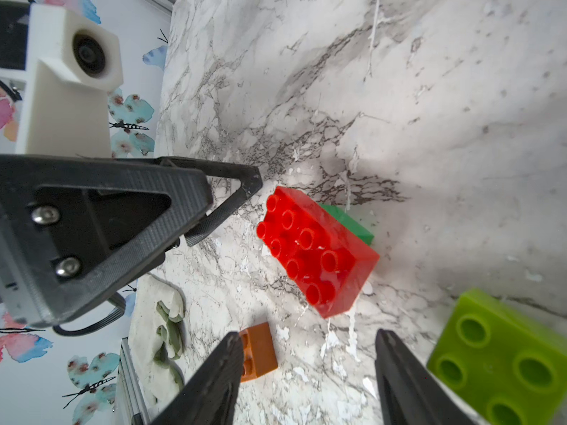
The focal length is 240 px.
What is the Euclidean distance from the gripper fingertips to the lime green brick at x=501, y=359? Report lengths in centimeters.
6.5 cm in a straight line.
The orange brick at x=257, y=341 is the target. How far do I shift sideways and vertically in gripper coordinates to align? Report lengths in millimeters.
The in-plane displacement from the gripper axis to the orange brick at x=257, y=341 amounts to 35 mm to the left and 74 mm down.
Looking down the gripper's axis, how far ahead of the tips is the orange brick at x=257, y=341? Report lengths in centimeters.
5.6 cm or so.
